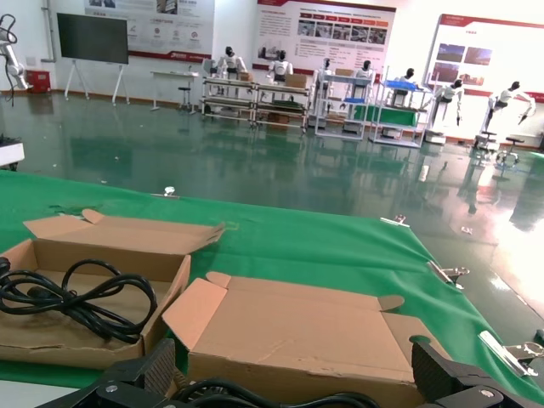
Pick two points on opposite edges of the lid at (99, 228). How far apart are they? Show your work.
Real size ≈ 30.9 cm
Edges: (33, 221), (215, 241)
Size in pixels = √((215 - 33)² + (241 - 221)²) = 183 px
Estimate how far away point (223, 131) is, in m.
5.975
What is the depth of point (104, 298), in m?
0.465
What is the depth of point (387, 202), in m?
3.636
